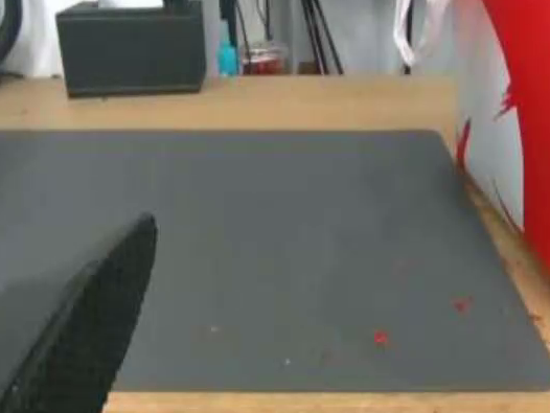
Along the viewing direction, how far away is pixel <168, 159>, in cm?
59.5
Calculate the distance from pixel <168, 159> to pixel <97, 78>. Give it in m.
0.281
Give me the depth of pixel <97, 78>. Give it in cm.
80.9
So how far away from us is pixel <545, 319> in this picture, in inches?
12.9
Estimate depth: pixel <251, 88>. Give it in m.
0.859
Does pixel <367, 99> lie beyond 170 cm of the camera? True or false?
false
